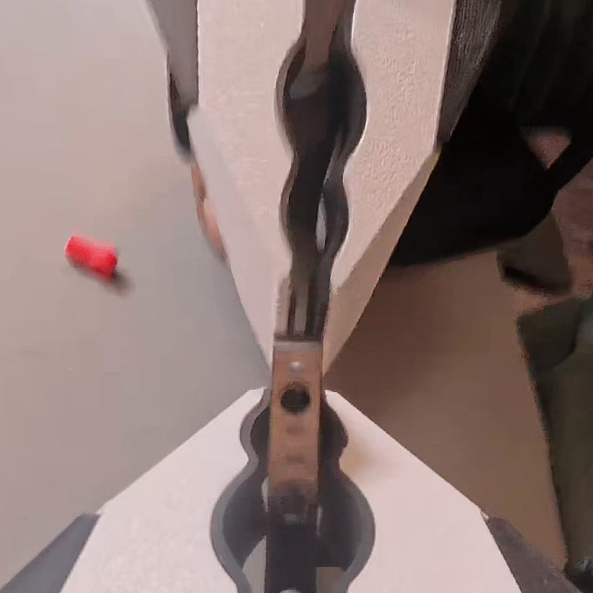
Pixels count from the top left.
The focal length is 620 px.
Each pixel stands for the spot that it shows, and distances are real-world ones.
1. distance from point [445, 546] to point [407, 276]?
221 mm
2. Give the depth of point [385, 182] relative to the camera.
164 mm
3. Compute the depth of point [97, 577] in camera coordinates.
77 mm
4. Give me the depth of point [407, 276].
299 mm
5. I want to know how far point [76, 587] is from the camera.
75 mm
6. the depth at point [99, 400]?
190 mm
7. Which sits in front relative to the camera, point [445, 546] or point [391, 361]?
point [445, 546]
